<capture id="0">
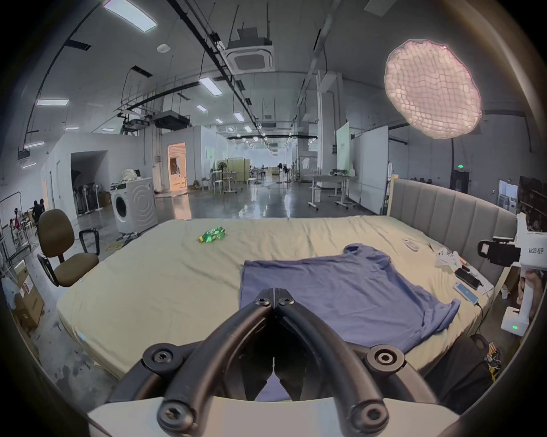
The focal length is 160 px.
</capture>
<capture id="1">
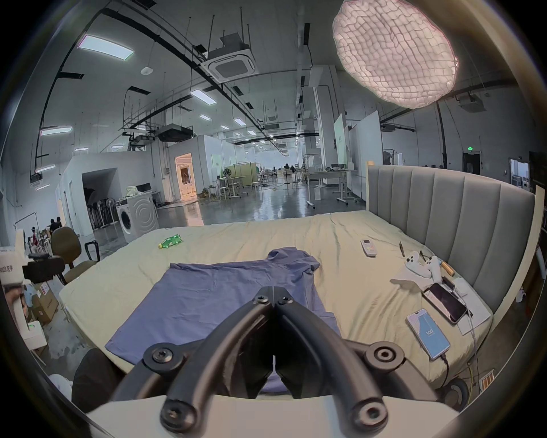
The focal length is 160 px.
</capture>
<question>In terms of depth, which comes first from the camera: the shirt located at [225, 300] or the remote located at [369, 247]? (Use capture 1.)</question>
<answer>shirt</answer>
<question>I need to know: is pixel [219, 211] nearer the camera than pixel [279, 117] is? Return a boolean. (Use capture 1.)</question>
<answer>True</answer>
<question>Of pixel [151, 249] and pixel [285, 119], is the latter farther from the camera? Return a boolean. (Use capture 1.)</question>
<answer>True</answer>
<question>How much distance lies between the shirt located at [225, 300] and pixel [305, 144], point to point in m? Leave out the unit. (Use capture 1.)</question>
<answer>7.95</answer>
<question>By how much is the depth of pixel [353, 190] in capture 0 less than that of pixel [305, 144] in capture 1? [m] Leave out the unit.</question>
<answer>3.15</answer>
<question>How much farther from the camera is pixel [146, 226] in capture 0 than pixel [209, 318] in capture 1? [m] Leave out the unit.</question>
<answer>1.77</answer>
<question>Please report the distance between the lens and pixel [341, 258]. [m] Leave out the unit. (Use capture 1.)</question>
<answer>0.61</answer>
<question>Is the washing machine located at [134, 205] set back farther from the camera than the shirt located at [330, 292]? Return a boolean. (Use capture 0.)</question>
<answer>True</answer>
